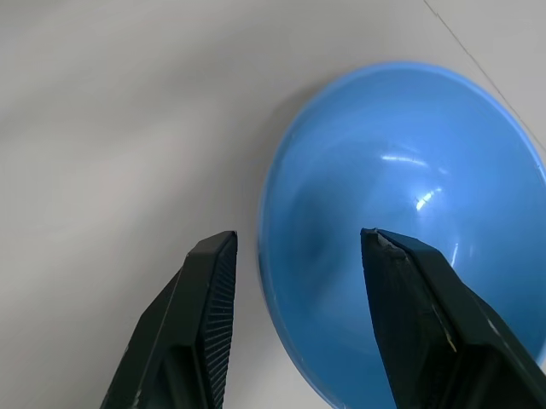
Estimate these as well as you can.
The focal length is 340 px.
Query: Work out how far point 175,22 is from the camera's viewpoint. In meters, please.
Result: 0.159
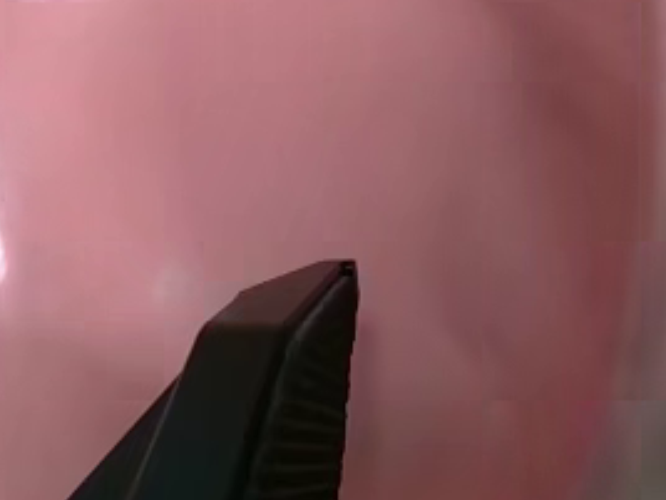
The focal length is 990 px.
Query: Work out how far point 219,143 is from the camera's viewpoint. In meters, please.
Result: 0.138
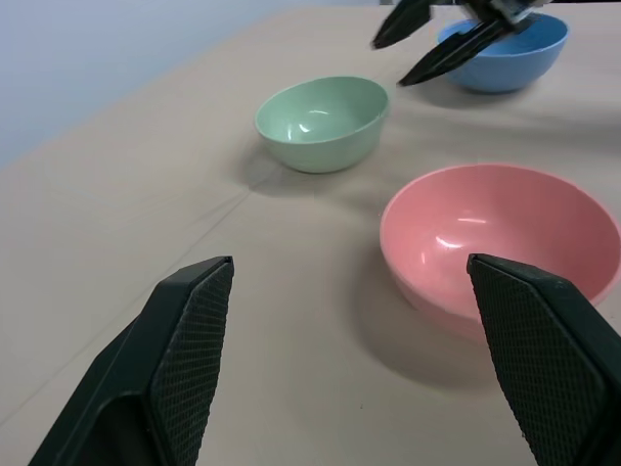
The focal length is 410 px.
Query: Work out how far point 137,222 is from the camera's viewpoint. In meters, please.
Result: 0.373
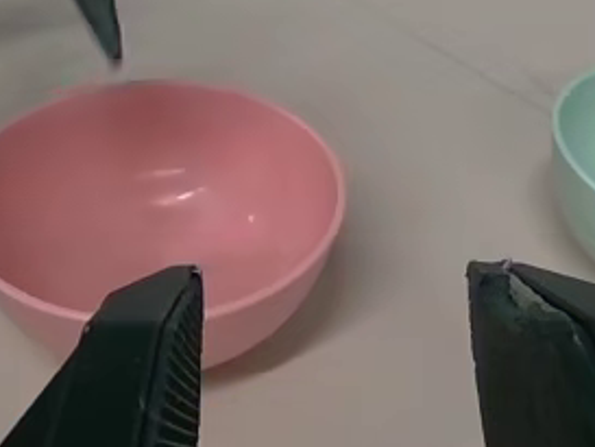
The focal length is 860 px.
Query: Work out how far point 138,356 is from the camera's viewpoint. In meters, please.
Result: 0.073
